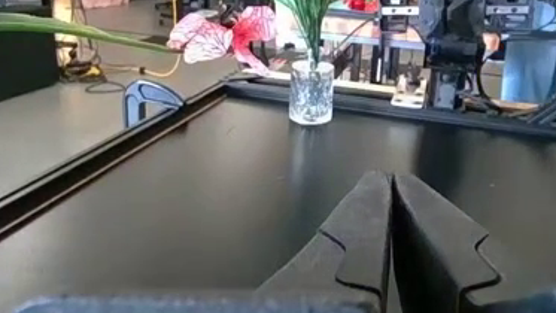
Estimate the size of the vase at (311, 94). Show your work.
Physical size ≈ 8.5 cm
Edge pixels: (311, 66), (311, 124)
Size in pixels = 124 - 66 = 58 px
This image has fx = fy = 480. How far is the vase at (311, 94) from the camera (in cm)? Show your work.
Depth = focal length × physical size / size in pixels = 480 × 8.5 / 58 = 70.3 cm
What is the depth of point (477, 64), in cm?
73.9
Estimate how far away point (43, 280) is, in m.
0.35
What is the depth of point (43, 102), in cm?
321.0
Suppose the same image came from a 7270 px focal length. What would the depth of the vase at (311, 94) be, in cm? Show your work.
Depth = focal length × physical size / size in pixels = 7270 × 8.5 / 58 = 1065.4 cm
